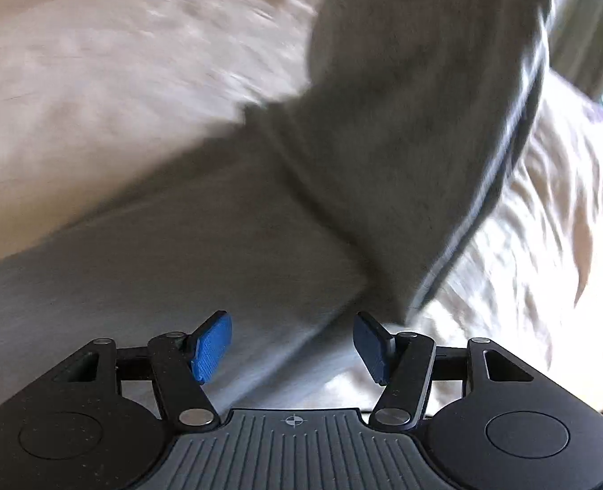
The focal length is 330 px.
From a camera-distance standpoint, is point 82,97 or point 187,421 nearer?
point 187,421

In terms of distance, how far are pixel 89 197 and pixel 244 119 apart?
17.3 cm

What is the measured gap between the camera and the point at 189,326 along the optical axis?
0.188 m

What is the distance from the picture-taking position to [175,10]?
0.490 metres

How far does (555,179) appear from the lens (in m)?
0.395

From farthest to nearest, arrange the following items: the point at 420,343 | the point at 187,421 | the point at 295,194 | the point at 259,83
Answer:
the point at 259,83
the point at 295,194
the point at 420,343
the point at 187,421

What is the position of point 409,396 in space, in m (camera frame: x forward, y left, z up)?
(0.068, -0.025, -0.035)

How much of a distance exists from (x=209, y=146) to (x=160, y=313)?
16.9cm

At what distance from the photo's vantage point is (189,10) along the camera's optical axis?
49.9cm

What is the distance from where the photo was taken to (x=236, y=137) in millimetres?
302

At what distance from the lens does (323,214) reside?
0.839 ft

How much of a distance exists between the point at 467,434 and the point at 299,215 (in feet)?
0.704

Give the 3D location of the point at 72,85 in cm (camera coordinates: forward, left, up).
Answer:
(31.4, 29.1, 20.4)

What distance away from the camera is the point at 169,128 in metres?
0.304

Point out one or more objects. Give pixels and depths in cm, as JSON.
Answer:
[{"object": "bed", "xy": [73, 78], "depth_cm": 32.2}, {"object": "pants", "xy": [296, 222], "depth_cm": 25.2}]

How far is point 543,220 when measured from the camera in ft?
1.167

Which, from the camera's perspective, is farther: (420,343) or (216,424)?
(420,343)

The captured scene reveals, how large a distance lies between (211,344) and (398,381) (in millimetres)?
65
